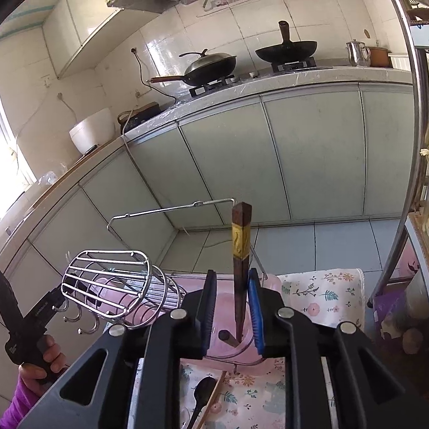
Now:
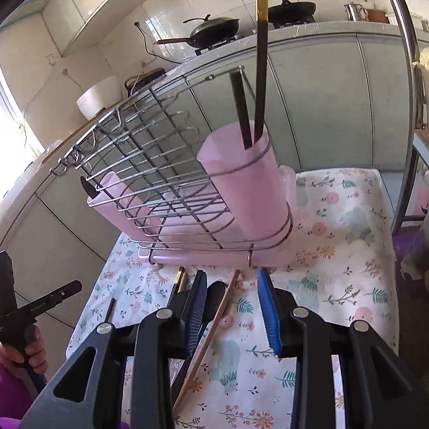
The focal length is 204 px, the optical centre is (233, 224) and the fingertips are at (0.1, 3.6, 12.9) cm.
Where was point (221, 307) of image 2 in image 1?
[212, 397]
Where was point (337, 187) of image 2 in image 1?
[319, 298]
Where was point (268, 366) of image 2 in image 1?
out of view
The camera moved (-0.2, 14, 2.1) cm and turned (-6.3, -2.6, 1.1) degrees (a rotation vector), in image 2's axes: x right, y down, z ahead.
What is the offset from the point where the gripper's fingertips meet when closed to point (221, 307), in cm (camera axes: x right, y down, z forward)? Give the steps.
Same point in image 1: (212, 397)
Lens distortion: too large to triangulate
Depth: about 23.5 cm
Right of the camera: about -1.4 cm
Down from the camera: about 10.1 cm
Offset = (right, down, depth) - fingertips = (-1.4, 10.1, 23.5) - (0.1, 3.6, 12.9) = (-1.5, 6.5, 10.6) cm
Would the fingertips close on that exact spot? no
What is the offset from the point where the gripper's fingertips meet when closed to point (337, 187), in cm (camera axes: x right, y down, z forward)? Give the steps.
Same point in image 1: (319, 298)
Lens distortion: too large to triangulate
Depth: about 27.8 cm
Right of the camera: about 15.8 cm
Down from the camera: about -5.7 cm
Offset = (right, down, depth) - fingertips = (15.8, -5.7, 27.8) - (0.1, 3.6, 12.9) = (15.7, -9.3, 14.9) cm
Would the fingertips close on that exact spot? no
